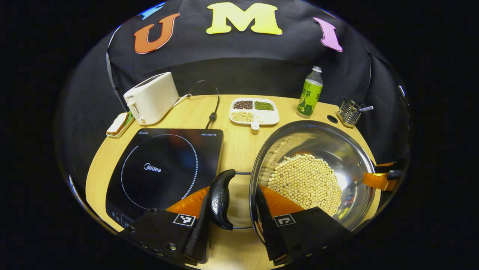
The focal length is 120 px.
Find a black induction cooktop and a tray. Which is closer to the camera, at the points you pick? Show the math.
Black induction cooktop: at (167, 165), depth ~ 18.7 cm
Tray: at (265, 117), depth ~ 34.7 cm
Depths: 18.7 < 34.7
Closer to the camera: black induction cooktop
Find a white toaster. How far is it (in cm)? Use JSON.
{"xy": [152, 98], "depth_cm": 29.2}
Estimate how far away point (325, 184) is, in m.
0.16
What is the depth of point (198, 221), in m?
0.06
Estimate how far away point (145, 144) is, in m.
0.22
